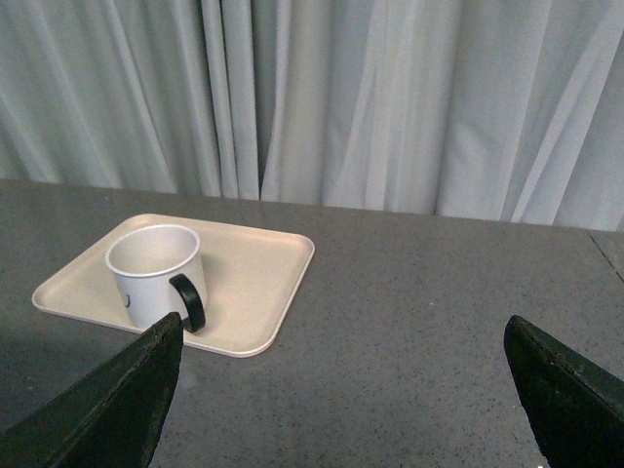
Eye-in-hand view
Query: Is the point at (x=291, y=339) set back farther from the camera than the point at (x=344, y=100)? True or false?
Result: false
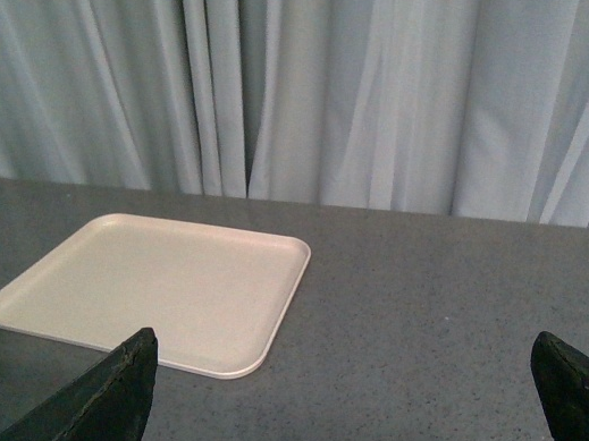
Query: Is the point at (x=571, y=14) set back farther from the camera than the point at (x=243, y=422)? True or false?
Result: true
